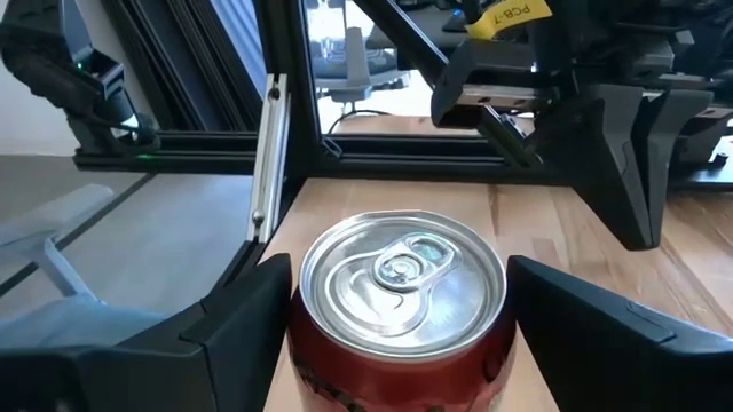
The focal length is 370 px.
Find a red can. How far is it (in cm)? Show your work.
Location: (401, 327)
Opposite edges: (292, 311), (507, 311)
Size in the image = 507 - 292 = 215 px
True size ≈ 5.2 cm
Distance = focal length * true size / size in the image = 370 * 5.2 / 215 = 8.9 cm
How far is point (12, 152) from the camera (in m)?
2.12
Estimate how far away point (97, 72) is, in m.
0.38
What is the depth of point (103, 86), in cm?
37.9
